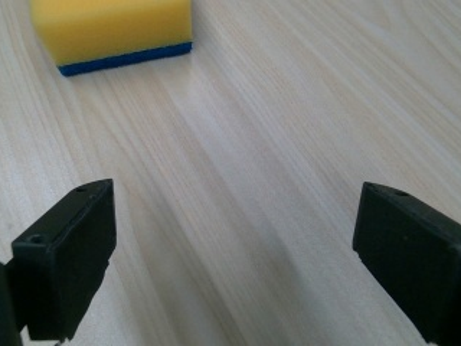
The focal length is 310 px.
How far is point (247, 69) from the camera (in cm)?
16.4
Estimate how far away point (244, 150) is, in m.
0.147
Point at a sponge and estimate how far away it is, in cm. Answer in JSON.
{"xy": [100, 33], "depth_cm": 13.9}
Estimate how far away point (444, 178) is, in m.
0.143
